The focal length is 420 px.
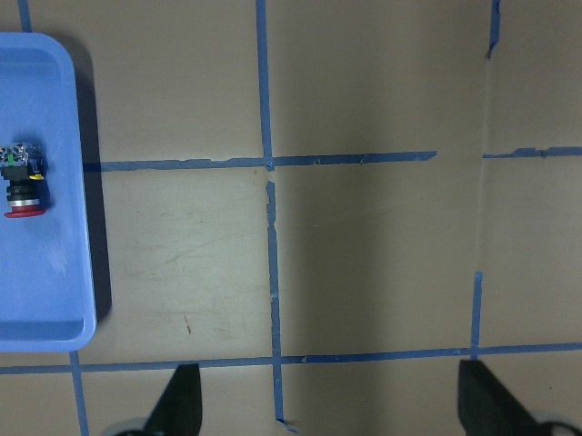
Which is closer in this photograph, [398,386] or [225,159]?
[225,159]

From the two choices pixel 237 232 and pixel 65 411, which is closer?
pixel 237 232

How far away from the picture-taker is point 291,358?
20.24 inches

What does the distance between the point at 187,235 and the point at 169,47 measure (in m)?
0.20

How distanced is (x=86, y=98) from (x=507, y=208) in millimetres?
483

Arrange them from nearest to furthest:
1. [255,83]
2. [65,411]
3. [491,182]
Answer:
[255,83] → [491,182] → [65,411]

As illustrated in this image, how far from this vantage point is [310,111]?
45.6 cm

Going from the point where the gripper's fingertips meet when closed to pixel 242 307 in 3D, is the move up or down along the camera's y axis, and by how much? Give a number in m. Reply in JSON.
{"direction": "down", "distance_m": 0.049}

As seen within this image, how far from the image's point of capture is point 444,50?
44.7cm

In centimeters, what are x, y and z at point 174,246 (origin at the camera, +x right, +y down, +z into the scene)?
(-13.8, 3.4, 48.2)

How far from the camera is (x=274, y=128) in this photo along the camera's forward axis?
45.8cm

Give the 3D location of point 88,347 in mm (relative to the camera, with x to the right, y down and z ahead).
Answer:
(-247, 156, 503)

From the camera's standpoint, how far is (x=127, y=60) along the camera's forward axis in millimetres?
440

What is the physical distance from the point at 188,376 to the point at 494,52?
0.46 meters

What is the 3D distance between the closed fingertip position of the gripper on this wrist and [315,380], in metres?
0.39

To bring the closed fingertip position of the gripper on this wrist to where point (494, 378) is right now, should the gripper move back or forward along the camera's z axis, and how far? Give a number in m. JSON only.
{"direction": "back", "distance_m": 0.031}

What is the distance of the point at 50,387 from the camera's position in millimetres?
512

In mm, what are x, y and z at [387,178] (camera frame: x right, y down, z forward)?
(104, -44, 473)

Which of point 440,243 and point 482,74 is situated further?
point 440,243

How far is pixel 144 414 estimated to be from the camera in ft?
1.72

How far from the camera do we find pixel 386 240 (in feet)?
1.60

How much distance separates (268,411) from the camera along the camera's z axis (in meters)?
0.53

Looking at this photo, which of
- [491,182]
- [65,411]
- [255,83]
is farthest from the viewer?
[65,411]

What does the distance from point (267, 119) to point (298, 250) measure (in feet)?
0.50

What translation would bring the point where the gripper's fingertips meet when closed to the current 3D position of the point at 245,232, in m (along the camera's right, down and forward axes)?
(-0.069, -0.041, 0.320)

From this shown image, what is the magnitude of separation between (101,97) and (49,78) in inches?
2.15

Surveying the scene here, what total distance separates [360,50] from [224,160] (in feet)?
0.61
